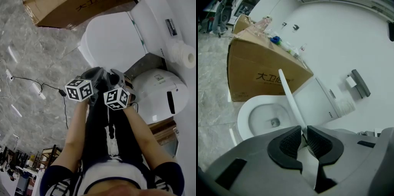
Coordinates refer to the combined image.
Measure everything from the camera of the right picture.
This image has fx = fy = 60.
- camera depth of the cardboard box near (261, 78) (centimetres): 44
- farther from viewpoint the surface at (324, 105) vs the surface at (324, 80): surface at (324, 80)
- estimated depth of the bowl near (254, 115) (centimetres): 33
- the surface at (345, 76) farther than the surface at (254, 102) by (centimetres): 14
